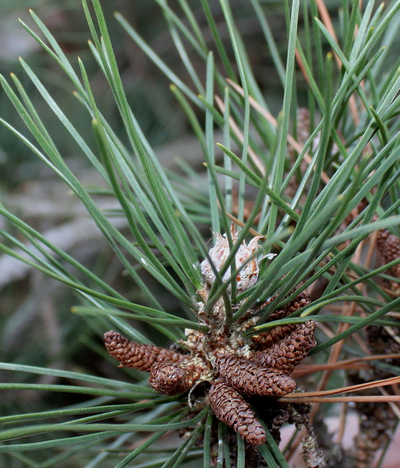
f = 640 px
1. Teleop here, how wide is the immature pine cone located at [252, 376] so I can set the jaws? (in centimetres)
0.7 centimetres
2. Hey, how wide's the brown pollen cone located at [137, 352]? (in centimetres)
0.6 centimetres
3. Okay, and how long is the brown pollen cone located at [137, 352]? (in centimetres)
2.1 centimetres
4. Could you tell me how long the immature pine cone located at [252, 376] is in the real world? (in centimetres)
1.9 centimetres
